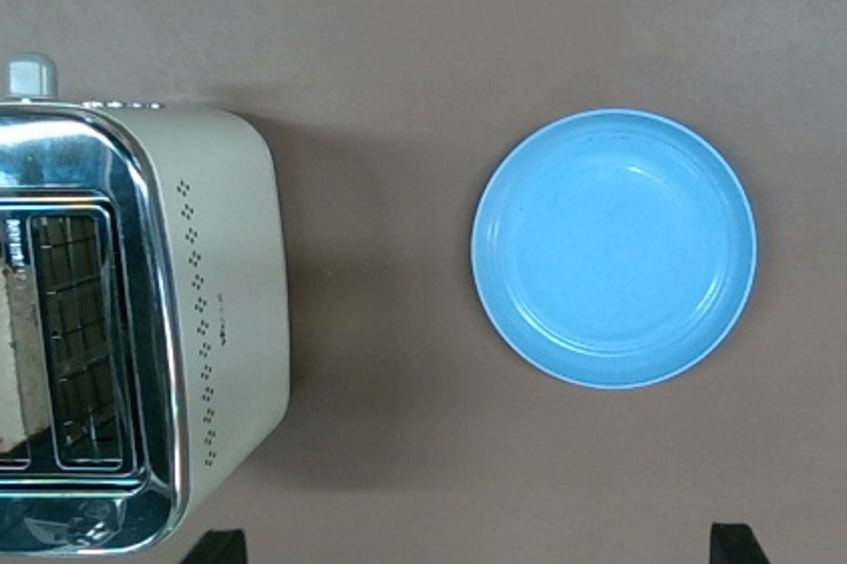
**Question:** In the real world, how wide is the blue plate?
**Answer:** 19.9 centimeters

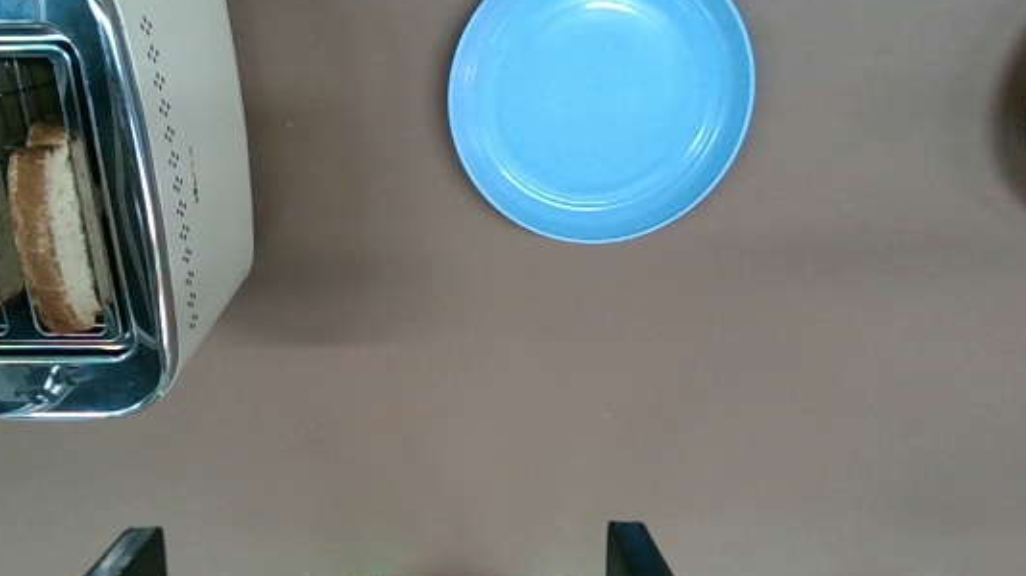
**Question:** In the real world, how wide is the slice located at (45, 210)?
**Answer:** 3.2 centimeters

